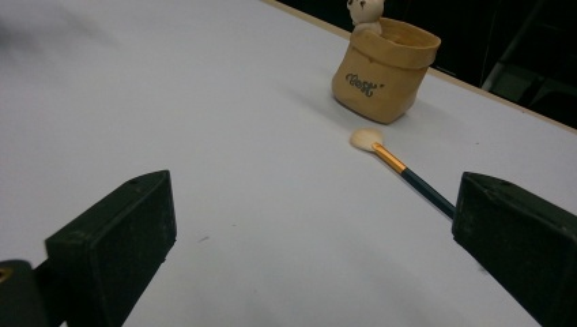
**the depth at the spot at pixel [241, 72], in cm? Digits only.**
33.5

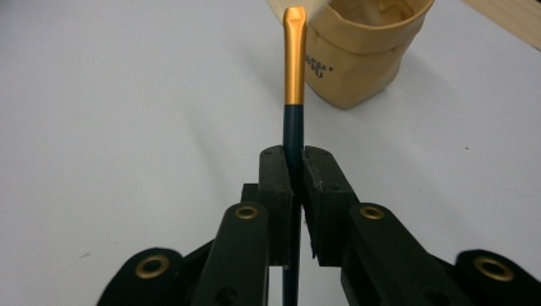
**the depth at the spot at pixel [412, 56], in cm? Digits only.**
23.8

